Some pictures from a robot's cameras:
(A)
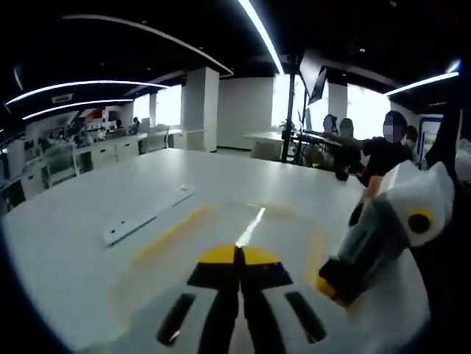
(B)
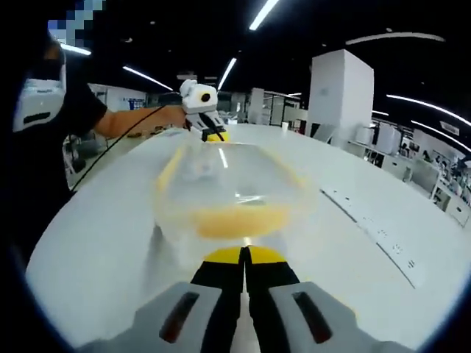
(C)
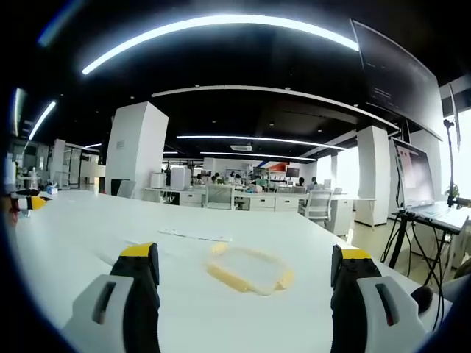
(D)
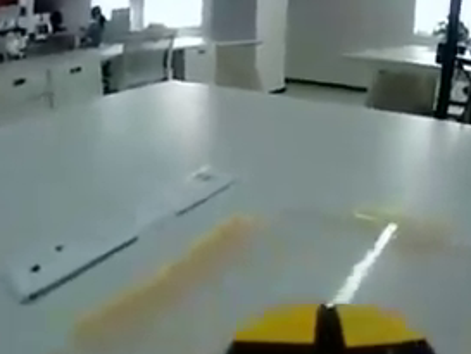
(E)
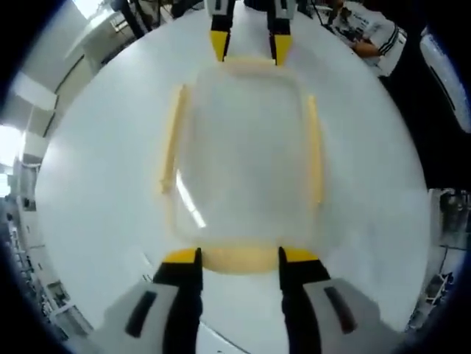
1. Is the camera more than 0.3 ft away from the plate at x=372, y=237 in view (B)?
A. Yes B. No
A. Yes
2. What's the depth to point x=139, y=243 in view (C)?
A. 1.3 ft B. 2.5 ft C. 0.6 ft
A. 1.3 ft
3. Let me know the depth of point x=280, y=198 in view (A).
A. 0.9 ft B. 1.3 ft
B. 1.3 ft
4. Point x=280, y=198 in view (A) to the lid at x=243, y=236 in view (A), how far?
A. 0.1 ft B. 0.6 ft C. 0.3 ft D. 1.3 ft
B. 0.6 ft
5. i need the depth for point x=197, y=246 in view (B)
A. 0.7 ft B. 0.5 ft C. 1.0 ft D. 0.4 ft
B. 0.5 ft
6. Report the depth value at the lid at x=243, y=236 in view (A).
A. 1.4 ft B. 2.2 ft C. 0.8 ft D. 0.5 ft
C. 0.8 ft
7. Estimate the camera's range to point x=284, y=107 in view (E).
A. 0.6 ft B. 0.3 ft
A. 0.6 ft
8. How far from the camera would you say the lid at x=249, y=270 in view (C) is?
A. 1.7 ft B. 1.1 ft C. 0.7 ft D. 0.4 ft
B. 1.1 ft
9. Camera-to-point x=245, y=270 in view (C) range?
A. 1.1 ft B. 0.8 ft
A. 1.1 ft
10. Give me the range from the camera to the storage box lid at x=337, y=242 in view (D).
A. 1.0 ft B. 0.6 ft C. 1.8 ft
A. 1.0 ft
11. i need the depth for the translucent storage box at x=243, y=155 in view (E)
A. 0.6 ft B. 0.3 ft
A. 0.6 ft
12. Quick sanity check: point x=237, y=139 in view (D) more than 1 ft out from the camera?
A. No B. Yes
B. Yes
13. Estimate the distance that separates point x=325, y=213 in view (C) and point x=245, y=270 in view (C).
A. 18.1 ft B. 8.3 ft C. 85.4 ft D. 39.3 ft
B. 8.3 ft
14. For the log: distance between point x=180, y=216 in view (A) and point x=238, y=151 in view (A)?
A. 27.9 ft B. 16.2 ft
B. 16.2 ft
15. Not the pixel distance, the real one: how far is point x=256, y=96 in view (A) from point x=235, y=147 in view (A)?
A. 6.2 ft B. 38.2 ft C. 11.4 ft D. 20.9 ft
A. 6.2 ft
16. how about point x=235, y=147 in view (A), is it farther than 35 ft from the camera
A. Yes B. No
B. No
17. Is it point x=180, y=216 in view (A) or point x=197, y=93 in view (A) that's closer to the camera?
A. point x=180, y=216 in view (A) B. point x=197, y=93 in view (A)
A. point x=180, y=216 in view (A)
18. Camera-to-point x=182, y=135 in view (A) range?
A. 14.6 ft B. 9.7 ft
B. 9.7 ft
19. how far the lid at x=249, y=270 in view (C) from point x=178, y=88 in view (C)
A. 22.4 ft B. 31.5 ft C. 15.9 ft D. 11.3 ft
D. 11.3 ft
